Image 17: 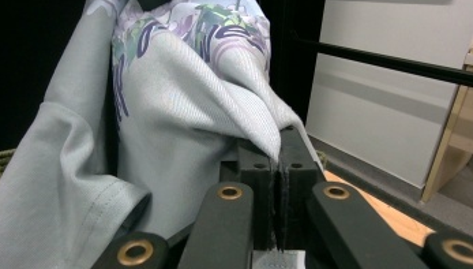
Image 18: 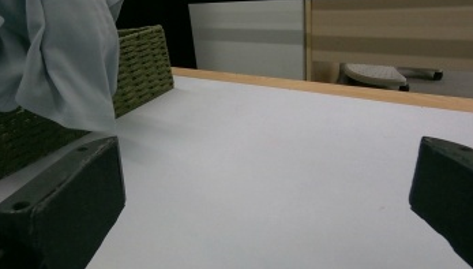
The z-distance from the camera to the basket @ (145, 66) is 0.51 m.
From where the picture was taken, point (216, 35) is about 1.78 m away.
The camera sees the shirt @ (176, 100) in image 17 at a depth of 0.12 m.
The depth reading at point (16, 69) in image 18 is 0.30 m.
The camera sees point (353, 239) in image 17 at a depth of 0.06 m.
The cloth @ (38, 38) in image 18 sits 0.29 m from the camera.
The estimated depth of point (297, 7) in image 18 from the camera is 1.47 m.
